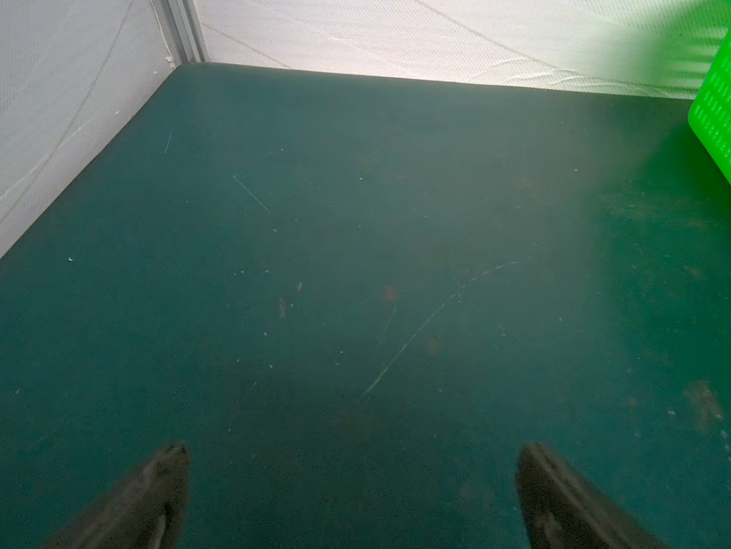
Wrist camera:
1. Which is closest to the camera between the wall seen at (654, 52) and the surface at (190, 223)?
the surface at (190, 223)
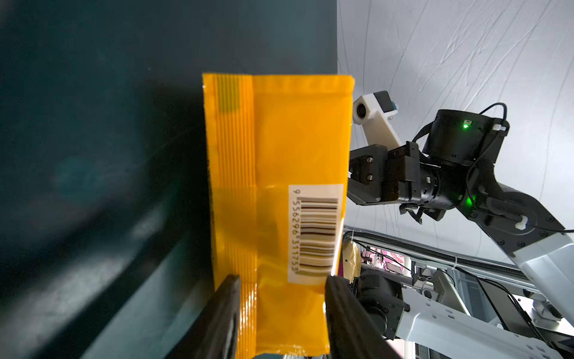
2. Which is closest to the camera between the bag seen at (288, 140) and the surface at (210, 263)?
the bag seen at (288, 140)
